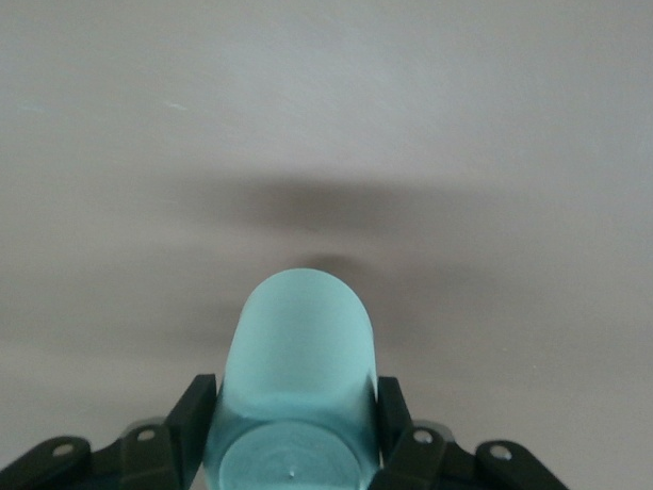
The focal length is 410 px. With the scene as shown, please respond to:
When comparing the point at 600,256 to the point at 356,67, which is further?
the point at 600,256

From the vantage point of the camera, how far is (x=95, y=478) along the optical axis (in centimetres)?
10.3

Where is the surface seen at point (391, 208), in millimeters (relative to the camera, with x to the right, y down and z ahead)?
(41, -23, 262)

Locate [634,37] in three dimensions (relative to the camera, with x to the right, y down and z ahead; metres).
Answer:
(0.178, -0.120, 0.237)

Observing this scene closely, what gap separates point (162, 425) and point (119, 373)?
0.203 meters

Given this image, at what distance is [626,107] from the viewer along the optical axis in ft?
0.808

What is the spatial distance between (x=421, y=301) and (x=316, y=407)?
16.8 cm

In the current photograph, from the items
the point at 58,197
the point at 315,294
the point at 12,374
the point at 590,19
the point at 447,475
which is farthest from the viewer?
the point at 12,374

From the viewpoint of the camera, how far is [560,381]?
0.956ft

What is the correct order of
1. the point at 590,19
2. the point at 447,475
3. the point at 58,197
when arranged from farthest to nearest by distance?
the point at 58,197
the point at 590,19
the point at 447,475

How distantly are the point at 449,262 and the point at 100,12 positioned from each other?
0.849 feet

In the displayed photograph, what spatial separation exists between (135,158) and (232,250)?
83 mm

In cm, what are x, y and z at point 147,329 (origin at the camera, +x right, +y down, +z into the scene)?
(-12.4, 5.9, 28.4)

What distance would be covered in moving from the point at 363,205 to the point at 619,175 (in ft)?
0.529

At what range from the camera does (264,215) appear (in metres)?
0.264

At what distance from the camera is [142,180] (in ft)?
0.851

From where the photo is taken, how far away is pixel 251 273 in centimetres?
27.4

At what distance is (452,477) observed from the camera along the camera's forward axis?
0.104m

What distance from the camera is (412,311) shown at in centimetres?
27.9

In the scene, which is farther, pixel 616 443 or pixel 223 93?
pixel 616 443

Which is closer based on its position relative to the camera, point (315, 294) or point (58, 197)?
point (315, 294)

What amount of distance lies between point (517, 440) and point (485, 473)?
245 millimetres

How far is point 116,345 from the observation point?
0.942 feet
